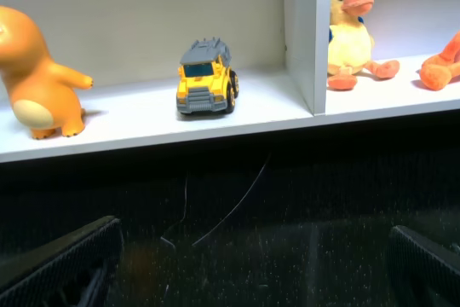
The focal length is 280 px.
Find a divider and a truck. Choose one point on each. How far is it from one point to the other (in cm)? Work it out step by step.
Divider: pixel (304, 51), depth ≈ 30.3 cm
Truck: pixel (206, 77), depth ≈ 31.4 cm
Gap in the image plane ≈ 11.2 cm
Depth gap = 31.4 - 30.3 = 1.1 cm
Distance = √(gap in the image plane² + depth gap²) = √(11.2² + 1.1²) = 11.3 cm
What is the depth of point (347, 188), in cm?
33.0
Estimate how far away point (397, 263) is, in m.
0.090
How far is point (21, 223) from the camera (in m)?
0.347
